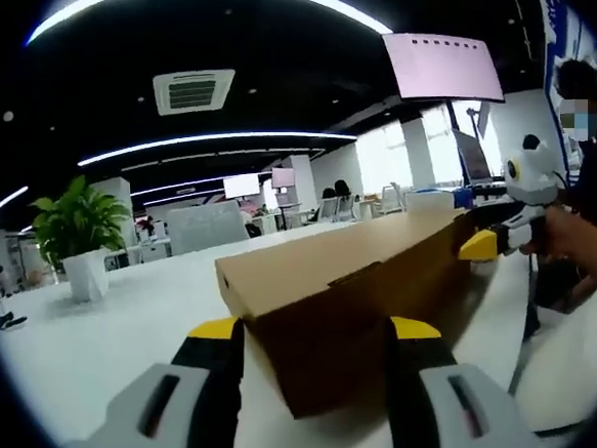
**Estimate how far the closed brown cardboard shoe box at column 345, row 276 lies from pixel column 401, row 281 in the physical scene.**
5.2cm.

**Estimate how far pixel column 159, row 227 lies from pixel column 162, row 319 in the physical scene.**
513.7cm.

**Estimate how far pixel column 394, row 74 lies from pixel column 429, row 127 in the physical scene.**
436.6cm.

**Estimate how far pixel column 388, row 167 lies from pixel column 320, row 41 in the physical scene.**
380.3cm.

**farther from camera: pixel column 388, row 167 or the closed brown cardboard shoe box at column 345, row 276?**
Pixel column 388, row 167.

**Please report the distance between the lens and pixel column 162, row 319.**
27.1cm.

